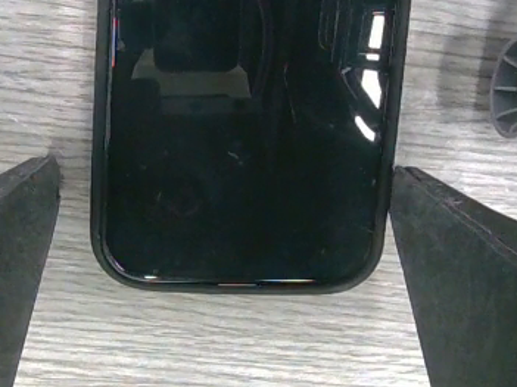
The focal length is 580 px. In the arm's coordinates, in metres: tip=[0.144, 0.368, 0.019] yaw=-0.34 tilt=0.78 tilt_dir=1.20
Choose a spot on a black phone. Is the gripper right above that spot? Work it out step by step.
Black phone: at (251, 13)
Going straight down, the gripper lands at: (221, 183)
Error right in the image ≈ 0.007 m
Error up in the image ≈ 0.043 m
Image right, in the arm's axes = (cos(yaw), sin(yaw)) = (cos(-0.34), sin(-0.34)) = (0.943, -0.333)
Image up, in the arm's axes = (-sin(yaw), cos(yaw)) = (0.333, 0.943)
Move = error right × image right + error up × image up = 0.007 × (0.943, -0.333) + 0.043 × (0.333, 0.943) = (0.021, 0.038) m
New position = tip + move = (0.144, 0.368) + (0.021, 0.038) = (0.165, 0.406) m
Length of the move = √(0.021² + 0.038²) = 0.043 m
Lined up (within 0.02 m)? 0.043 ≥ 0.02, so no
